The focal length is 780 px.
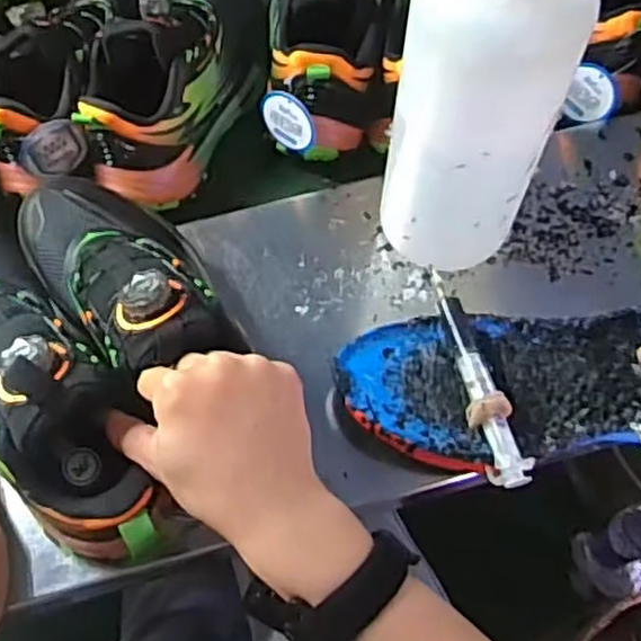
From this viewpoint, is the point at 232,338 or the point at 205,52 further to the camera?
the point at 205,52

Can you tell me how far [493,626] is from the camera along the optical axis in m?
1.275

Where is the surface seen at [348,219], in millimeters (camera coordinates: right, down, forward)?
(21, -76, 585)

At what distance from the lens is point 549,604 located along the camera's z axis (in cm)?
121.2

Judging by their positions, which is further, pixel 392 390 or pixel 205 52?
pixel 205 52

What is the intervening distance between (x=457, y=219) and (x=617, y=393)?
146 millimetres

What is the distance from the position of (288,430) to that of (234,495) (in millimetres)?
40

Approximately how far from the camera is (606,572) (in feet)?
3.822

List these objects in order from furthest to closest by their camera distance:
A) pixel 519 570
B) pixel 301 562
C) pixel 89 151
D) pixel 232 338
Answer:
pixel 519 570 > pixel 89 151 > pixel 232 338 > pixel 301 562

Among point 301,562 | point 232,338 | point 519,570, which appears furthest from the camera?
point 519,570

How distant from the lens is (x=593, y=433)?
0.485 metres

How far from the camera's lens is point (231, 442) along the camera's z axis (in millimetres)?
363

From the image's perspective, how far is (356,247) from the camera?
57.6 centimetres

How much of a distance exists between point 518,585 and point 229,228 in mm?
903

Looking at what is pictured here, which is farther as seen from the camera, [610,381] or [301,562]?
[610,381]

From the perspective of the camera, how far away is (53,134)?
543 millimetres

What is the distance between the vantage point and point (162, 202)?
22.91 inches

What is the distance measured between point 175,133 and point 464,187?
0.722ft

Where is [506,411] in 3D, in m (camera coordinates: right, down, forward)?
(0.111, 0.055, 0.477)

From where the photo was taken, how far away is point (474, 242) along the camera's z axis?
52.9 centimetres

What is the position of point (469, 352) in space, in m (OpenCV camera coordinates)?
(0.094, 0.020, 0.502)

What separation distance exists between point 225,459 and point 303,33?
0.346m

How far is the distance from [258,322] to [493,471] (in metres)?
0.184
